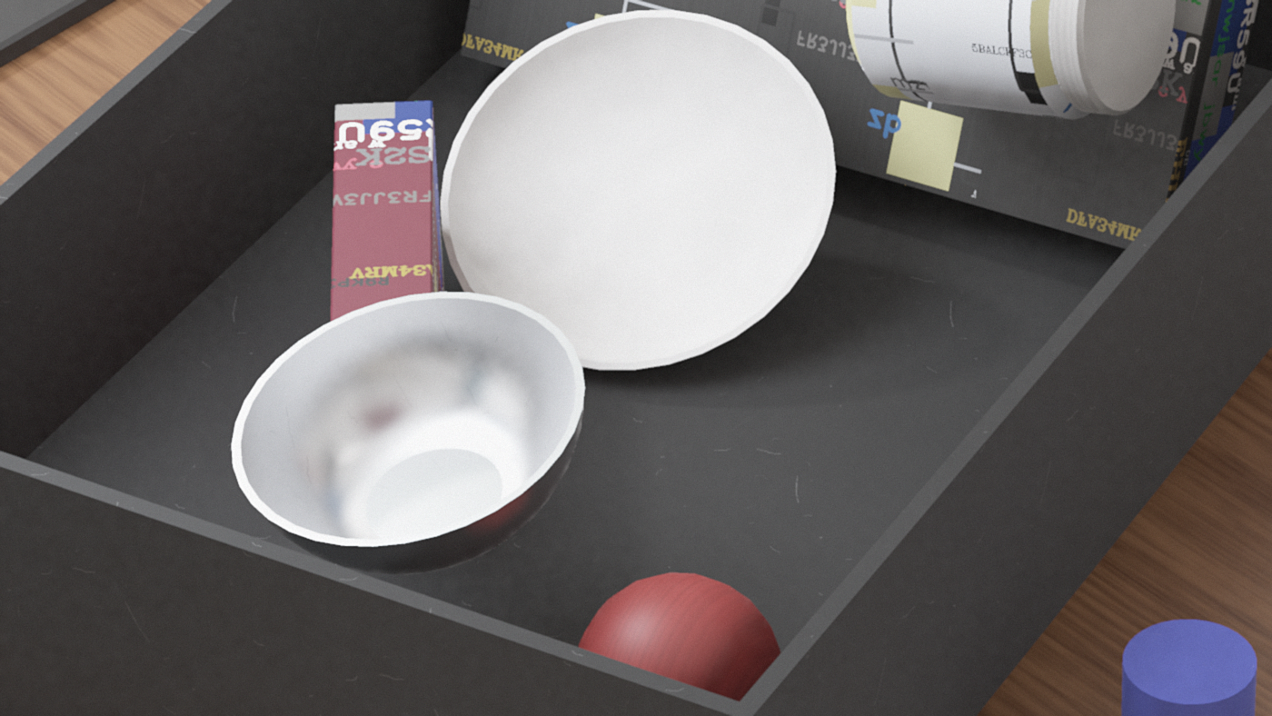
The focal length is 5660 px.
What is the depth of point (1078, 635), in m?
2.082
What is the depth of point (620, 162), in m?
2.271
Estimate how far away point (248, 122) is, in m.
2.262
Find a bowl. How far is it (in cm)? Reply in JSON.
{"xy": [412, 432], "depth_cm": 206.9}
